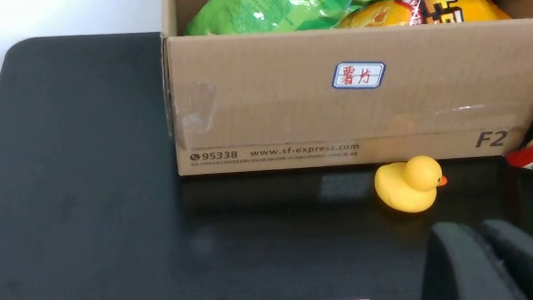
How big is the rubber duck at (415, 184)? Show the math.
Real span ≈ 5.5 cm
Opposite edges: (378, 195), (444, 176)
Span in the image = sqrt((444 - 378)^2 + (195 - 176)^2) = 69 px
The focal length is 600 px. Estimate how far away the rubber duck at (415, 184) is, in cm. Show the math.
Depth = focal length * real span / span in the image = 600 * 5.5 / 69 = 47.8 cm
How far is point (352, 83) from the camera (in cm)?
45.4
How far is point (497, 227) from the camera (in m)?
0.107
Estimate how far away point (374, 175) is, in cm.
52.1
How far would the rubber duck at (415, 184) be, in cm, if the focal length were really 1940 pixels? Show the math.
Depth = focal length * real span / span in the image = 1940 * 5.5 / 69 = 154.6 cm
